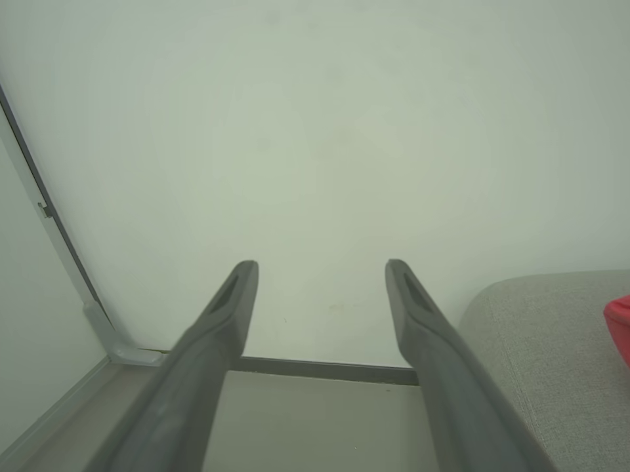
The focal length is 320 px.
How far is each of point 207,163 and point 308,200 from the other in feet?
0.688

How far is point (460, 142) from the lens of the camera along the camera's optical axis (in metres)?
0.492

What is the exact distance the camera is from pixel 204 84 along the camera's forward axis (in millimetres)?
577

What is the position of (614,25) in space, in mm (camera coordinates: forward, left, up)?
(382, -375, 267)

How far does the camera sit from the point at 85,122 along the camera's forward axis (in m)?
0.680

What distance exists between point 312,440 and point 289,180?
53.1cm

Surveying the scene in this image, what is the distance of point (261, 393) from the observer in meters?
0.774

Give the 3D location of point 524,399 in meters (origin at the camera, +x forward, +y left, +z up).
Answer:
(0.295, -0.209, -0.164)

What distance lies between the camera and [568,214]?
0.480 m

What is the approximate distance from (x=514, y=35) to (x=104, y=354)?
1.138 metres

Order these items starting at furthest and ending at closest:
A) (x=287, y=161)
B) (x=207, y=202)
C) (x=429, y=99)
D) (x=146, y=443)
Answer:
(x=207, y=202) → (x=287, y=161) → (x=429, y=99) → (x=146, y=443)

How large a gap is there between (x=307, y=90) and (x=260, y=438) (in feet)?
2.267

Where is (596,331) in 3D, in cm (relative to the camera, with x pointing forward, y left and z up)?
(32.3, -31.0, -10.4)

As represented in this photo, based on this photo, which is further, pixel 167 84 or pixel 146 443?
pixel 167 84

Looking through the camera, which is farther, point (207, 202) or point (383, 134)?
point (207, 202)

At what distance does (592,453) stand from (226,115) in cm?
65.3

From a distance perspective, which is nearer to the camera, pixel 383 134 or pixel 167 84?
pixel 383 134

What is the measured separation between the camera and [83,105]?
2.177ft

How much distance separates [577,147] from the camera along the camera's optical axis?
444 mm

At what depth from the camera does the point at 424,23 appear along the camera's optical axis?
1.472 ft

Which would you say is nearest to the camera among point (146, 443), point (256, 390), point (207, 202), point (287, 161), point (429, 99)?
point (146, 443)

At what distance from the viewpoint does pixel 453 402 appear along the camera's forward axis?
0.061 metres

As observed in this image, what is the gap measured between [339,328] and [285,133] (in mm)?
419
